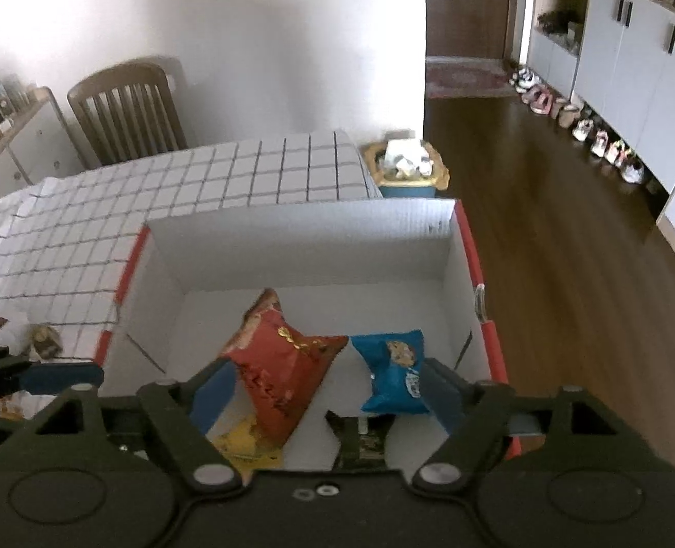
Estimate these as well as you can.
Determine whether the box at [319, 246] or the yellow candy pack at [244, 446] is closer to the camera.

The yellow candy pack

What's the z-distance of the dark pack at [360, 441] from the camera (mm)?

255 mm

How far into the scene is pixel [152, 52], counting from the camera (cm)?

95.4 cm

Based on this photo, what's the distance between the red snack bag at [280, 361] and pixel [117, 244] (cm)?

33.1 cm

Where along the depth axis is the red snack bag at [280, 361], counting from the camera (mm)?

271 mm

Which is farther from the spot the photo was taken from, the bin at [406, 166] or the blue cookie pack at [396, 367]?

The bin

